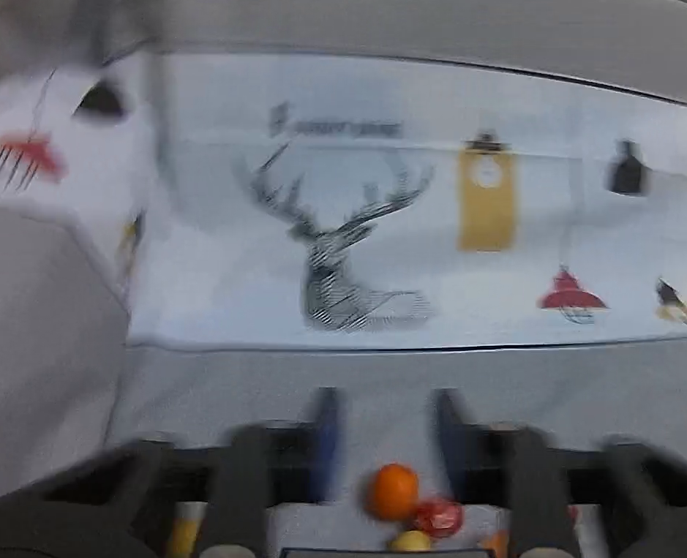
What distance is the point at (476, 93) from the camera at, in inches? 21.0 in.
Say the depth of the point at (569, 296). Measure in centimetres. 55.1 cm.
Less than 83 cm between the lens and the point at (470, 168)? Yes.
